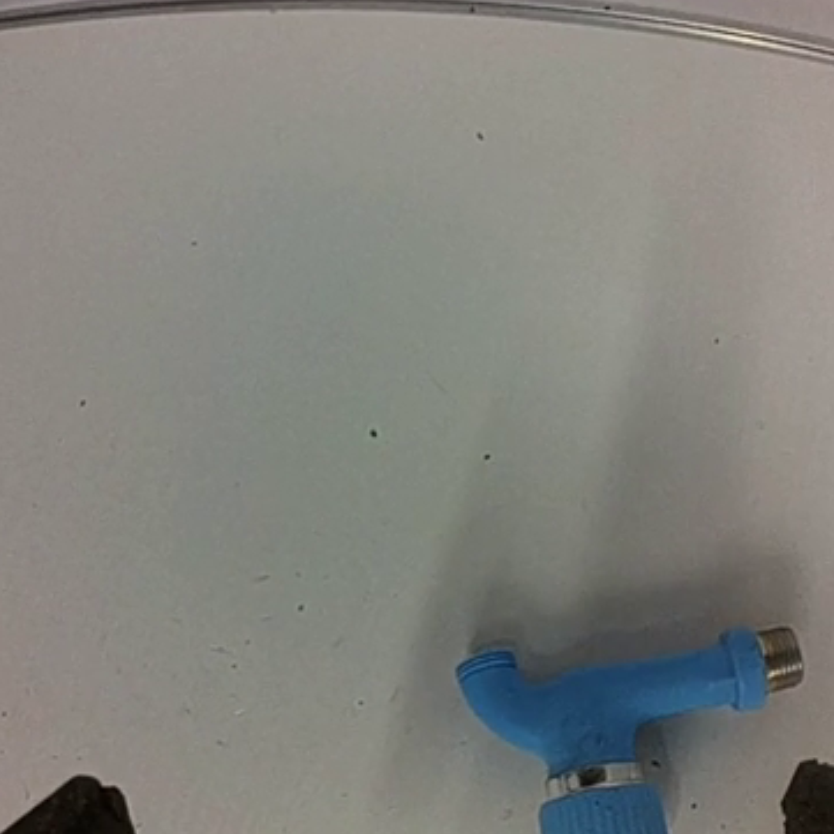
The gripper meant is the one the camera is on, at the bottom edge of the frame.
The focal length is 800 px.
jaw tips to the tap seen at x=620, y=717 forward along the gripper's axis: 0.103 m
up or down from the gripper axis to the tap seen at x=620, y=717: down
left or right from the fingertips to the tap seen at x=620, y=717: right
